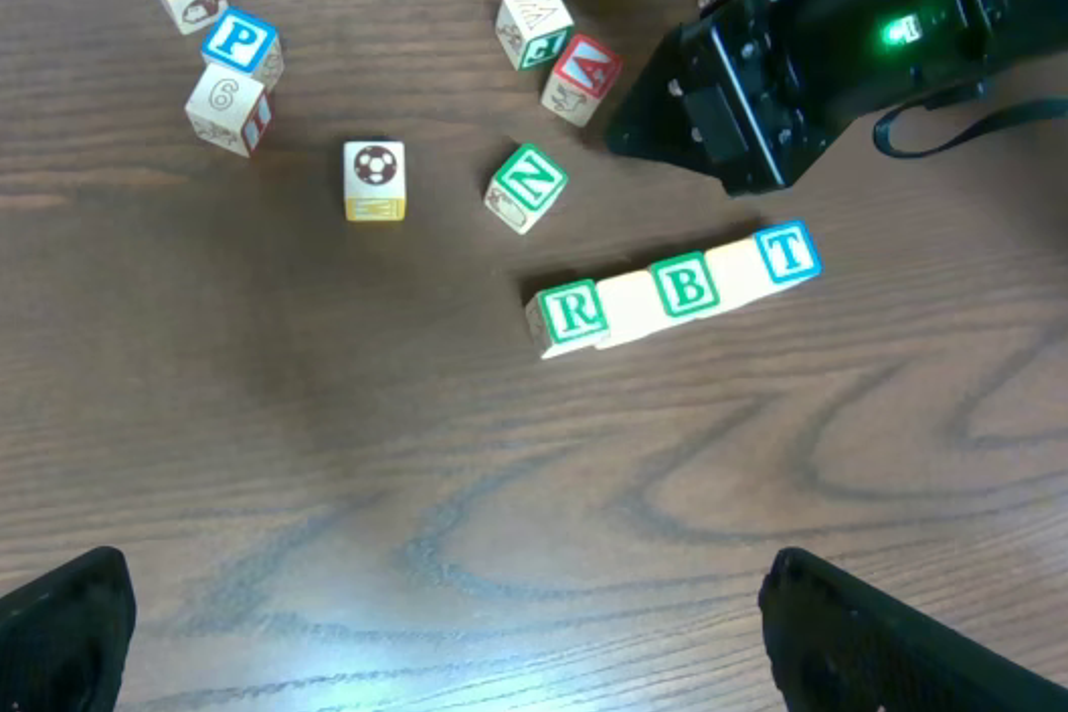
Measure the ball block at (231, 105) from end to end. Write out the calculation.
Real size ≈ 3.6 cm
Opposite edges: (213, 142), (246, 77)
Size in pixels = √((246 − 213)² + (142 − 77)²) = 73 px
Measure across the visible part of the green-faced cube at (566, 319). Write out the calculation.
Real size ≈ 3.1 cm
Opposite edges: (558, 288), (574, 349)
Size in pixels = √((574 − 558)² + (349 − 288)²) = 63 px
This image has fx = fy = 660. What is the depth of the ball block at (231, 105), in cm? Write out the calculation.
Depth = focal length × real size ÷ size in pixels = 660 × 3.6 ÷ 73 = 32.5 cm
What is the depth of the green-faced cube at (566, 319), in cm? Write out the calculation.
Depth = focal length × real size ÷ size in pixels = 660 × 3.1 ÷ 63 = 32.5 cm
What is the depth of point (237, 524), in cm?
31.5
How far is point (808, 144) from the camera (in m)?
0.234
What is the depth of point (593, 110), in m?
0.359
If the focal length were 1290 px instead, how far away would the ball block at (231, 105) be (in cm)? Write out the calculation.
Depth = focal length × real size ÷ size in pixels = 1290 × 3.6 ÷ 73 = 63.6 cm
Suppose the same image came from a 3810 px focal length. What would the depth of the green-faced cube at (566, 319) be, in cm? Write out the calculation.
Depth = focal length × real size ÷ size in pixels = 3810 × 3.1 ÷ 63 = 187.5 cm
